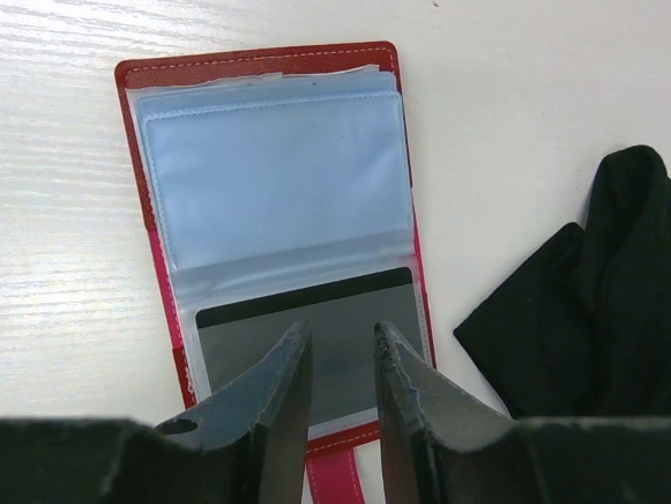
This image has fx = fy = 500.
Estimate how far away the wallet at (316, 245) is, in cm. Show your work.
Actual size ≈ 10.1 cm
Edges: (155, 265), (417, 233)
Apparent size = √((417 - 155)² + (265 - 233)²) = 264 px
Distance from the camera = focal length × actual size / apparent size = 500 × 10.1 / 264 = 19.1 cm
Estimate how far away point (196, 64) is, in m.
0.175
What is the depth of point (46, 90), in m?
0.165
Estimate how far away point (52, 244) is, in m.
0.171
